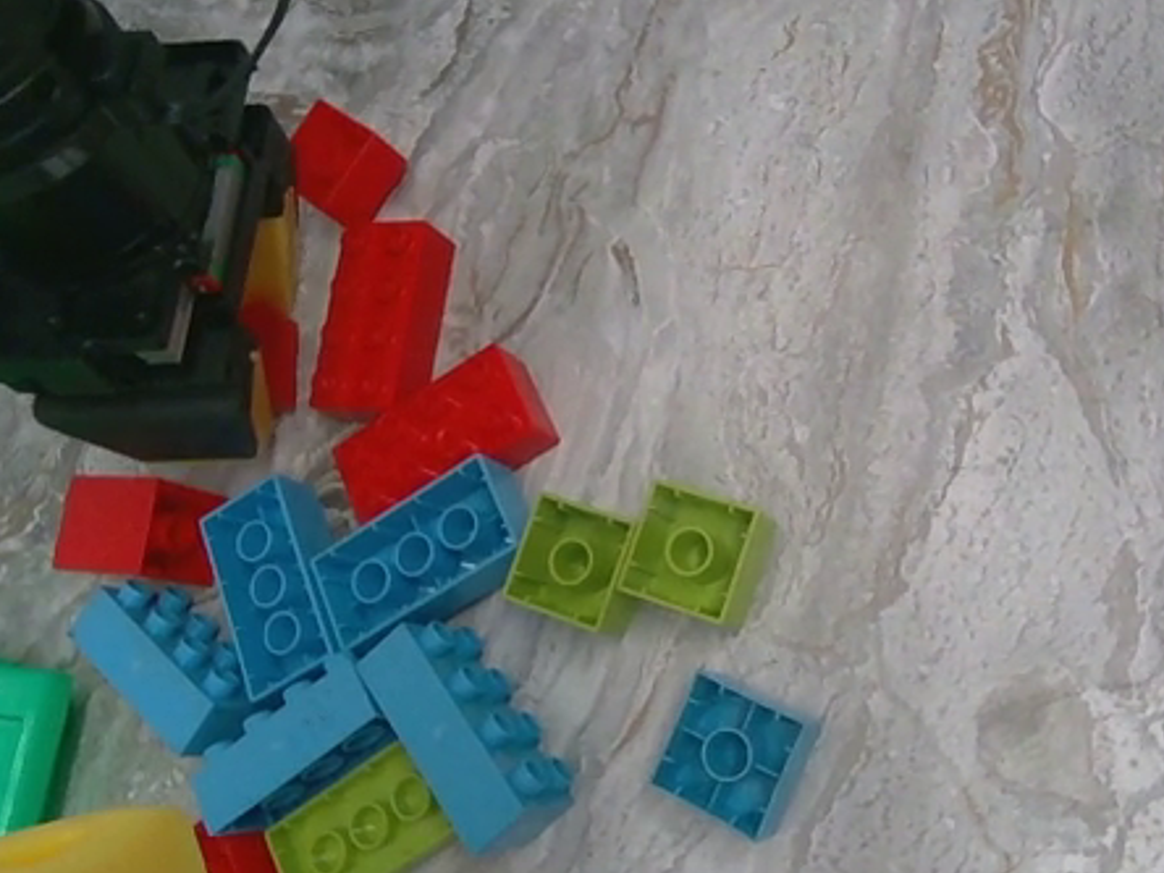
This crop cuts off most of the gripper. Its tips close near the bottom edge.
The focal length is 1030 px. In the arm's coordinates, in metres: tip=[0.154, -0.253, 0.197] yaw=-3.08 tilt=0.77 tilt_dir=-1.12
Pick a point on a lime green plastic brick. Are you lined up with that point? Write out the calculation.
Lime green plastic brick: pixel (378, 821)
Going straight down, the gripper lands at: (962, 793)
Gap right in the picture ≈ -0.166 m
Gap up in the picture ≈ -0.010 m
Picture right, in the arm's axes = (cos(yaw), sin(yaw)) = (cos(-3.08), sin(-3.08)) = (-0.998, -0.062)
Picture up, in the arm's axes = (-sin(yaw), cos(yaw)) = (0.062, -0.998)
Move = gap right × picture right + gap up × picture up = -0.166 × (-0.998, -0.062) + (-0.010) × (0.062, -0.998) = (0.165, 0.020) m
Target = tip + move = (0.154, -0.253) + (0.165, 0.020) = (0.319, -0.233) m
Distance to move = √(0.165² + 0.020²) = 0.166 m
Lined up (within 0.02 m)? 0.166 ≥ 0.02, so no
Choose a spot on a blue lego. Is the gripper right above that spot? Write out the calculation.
Blue lego: pixel (732, 756)
Going straight down, the gripper lands at: (962, 793)
Gap right in the picture ≈ -0.055 m
Gap up in the picture ≈ 0.009 m
Picture right, in the arm's axes = (cos(yaw), sin(yaw)) = (cos(-3.08), sin(-3.08)) = (-0.998, -0.062)
Picture up, in the arm's axes = (-sin(yaw), cos(yaw)) = (0.062, -0.998)
Move = gap right × picture right + gap up × picture up = -0.055 × (-0.998, -0.062) + 0.009 × (0.062, -0.998) = (0.055, -0.006) m
Target = tip + move = (0.154, -0.253) + (0.055, -0.006) = (0.209, -0.259) m
Distance to move = √(0.055² + (-0.006)²) = 0.055 m
Lined up (within 0.02 m)? 0.055 ≥ 0.02, so no
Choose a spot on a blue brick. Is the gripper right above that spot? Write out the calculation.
Blue brick: pixel (470, 743)
Going straight down, the gripper lands at: (962, 793)
Gap right in the picture ≈ -0.121 m
Gap up in the picture ≈ 0.013 m
Picture right, in the arm's axes = (cos(yaw), sin(yaw)) = (cos(-3.08), sin(-3.08)) = (-0.998, -0.062)
Picture up, in the arm's axes = (-sin(yaw), cos(yaw)) = (0.062, -0.998)
Move = gap right × picture right + gap up × picture up = -0.121 × (-0.998, -0.062) + 0.013 × (0.062, -0.998) = (0.122, -0.005) m
Target = tip + move = (0.154, -0.253) + (0.122, -0.005) = (0.276, -0.258) m
Distance to move = √(0.122² + (-0.005)²) = 0.122 m
Lined up (within 0.02 m)? 0.122 ≥ 0.02, so no
